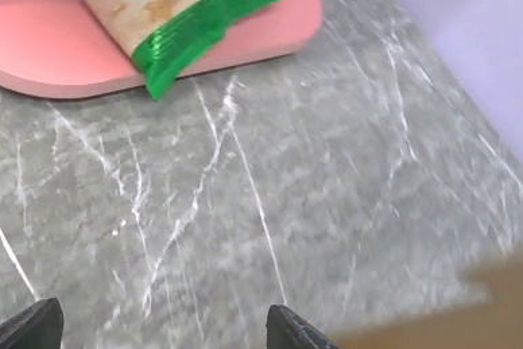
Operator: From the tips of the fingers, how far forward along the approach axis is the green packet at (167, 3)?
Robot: I'd say 10.9 inches.
